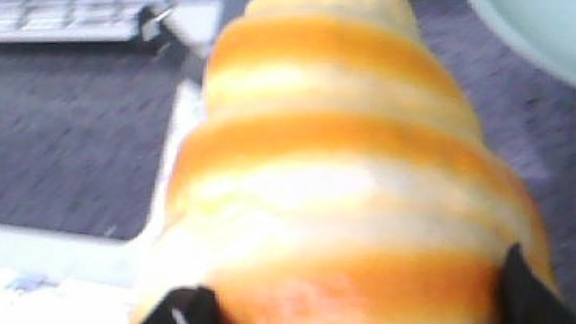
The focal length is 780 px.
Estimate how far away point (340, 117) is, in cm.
11.0
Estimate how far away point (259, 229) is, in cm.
10.3
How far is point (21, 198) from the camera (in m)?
0.361
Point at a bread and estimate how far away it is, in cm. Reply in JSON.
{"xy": [349, 217], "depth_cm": 10.1}
